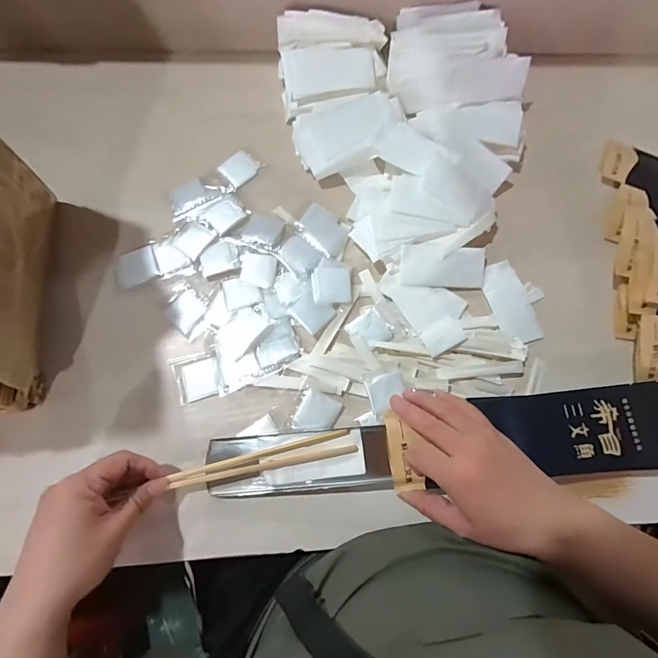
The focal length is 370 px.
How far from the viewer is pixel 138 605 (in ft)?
2.758

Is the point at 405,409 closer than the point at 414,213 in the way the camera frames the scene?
Yes

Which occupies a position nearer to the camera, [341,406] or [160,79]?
[341,406]

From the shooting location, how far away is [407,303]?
1.334 feet

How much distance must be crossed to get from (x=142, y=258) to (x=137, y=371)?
5.06 inches

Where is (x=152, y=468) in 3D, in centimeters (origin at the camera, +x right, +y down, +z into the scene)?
(-16.0, 12.7, 33.5)

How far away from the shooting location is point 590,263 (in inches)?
16.90

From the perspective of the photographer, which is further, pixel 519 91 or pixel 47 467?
pixel 519 91

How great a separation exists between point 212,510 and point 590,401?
0.388 m

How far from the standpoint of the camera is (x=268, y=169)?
45.5cm

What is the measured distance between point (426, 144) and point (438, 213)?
0.264 ft

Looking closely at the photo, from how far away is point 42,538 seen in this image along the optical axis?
0.266 m

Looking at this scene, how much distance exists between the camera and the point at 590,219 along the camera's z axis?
44.2 centimetres

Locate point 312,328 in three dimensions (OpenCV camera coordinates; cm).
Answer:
(-1.8, 0.0, 40.1)

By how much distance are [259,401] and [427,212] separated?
10.85 inches

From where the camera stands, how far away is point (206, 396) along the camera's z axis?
38.3cm

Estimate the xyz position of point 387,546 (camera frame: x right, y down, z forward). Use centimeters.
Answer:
(5.4, 20.2, 34.1)

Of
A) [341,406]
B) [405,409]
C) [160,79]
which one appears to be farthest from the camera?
[160,79]

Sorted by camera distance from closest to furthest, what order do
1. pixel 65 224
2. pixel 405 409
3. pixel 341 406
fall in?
pixel 405 409, pixel 341 406, pixel 65 224

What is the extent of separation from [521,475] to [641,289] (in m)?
0.259

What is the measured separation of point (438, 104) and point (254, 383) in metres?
0.398

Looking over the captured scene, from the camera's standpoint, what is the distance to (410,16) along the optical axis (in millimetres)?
450

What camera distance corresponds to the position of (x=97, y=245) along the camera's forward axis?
423 mm
